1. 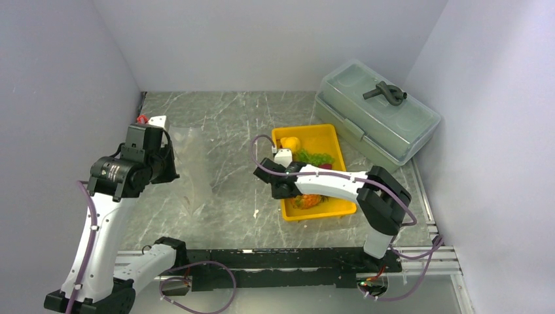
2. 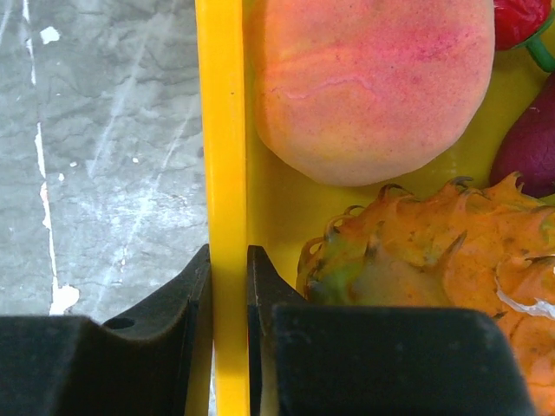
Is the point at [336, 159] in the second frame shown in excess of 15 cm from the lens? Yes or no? No
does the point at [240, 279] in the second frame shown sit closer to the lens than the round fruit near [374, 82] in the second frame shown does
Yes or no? No
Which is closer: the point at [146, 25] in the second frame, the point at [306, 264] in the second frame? The point at [306, 264] in the second frame
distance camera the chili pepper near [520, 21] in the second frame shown ~13.0 cm
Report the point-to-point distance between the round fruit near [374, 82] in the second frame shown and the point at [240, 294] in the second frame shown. ~7.5 cm
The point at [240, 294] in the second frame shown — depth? ~12.3 cm
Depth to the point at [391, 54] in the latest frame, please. ~9.2 cm
